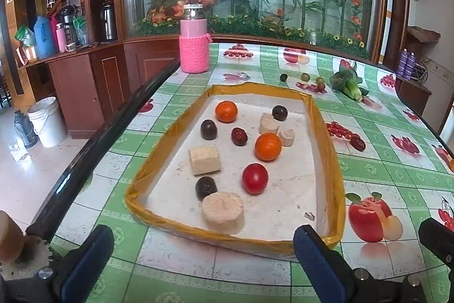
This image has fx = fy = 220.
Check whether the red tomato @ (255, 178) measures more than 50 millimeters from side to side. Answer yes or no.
no

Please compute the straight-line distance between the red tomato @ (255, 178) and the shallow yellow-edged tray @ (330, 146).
The distance is about 98 millimeters.

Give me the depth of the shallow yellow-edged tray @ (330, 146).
216 millimeters, roughly.

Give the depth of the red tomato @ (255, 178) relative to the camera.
Depth: 216 millimeters.

